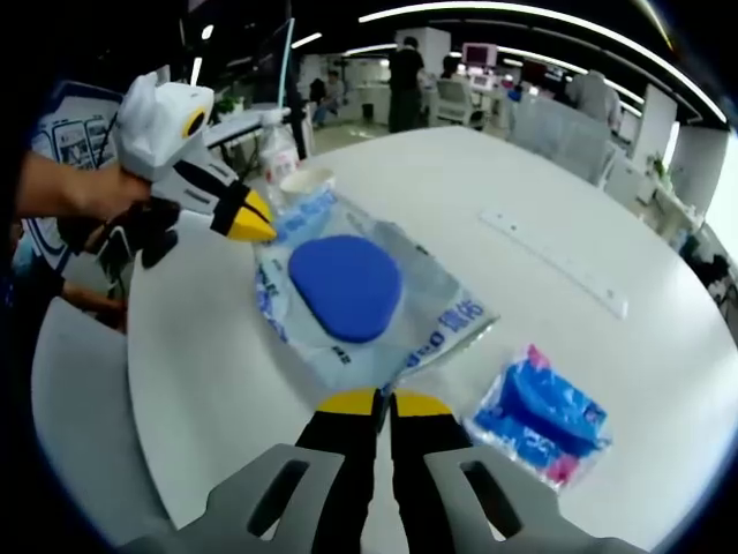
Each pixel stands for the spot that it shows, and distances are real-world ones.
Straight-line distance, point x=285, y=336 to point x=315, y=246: 0.086 metres.
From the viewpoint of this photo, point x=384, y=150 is 0.580 metres away.
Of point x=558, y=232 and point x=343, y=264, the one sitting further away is point x=558, y=232.
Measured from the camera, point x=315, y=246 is 0.208 metres away.
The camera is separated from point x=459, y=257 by 0.300 metres.
